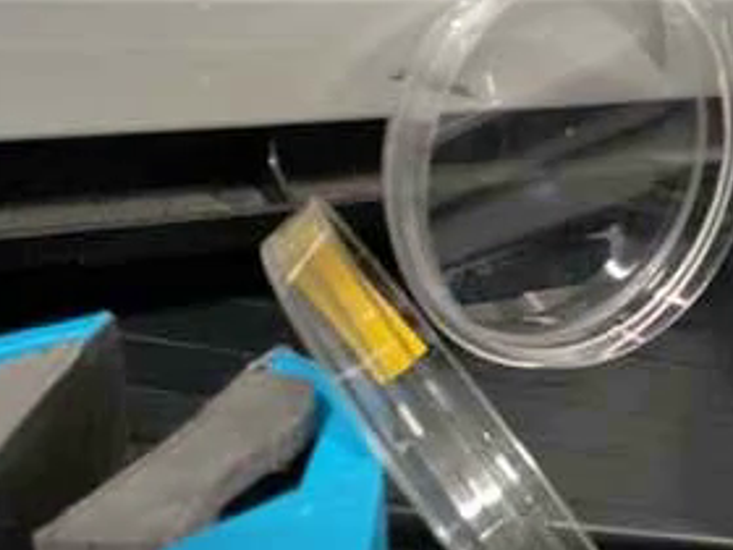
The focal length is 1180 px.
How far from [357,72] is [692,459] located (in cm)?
10.6

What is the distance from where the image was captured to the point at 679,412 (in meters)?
0.251

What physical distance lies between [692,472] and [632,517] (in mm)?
19

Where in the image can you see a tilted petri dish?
(472,470)

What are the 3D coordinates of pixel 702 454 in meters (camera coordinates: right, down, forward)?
(0.071, 0.038, 0.244)

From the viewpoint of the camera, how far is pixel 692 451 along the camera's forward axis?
243 millimetres

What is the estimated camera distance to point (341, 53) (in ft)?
0.760

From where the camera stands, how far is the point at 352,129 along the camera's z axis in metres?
0.250

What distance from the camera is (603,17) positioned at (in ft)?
0.817

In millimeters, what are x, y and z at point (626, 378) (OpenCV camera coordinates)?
(58, 23, 257)

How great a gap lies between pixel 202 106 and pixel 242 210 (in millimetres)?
24

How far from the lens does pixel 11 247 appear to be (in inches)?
9.43

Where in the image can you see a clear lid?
(564, 158)

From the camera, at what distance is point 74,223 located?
9.44 inches

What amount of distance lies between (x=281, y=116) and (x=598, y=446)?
94 millimetres

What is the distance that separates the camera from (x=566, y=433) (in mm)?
243
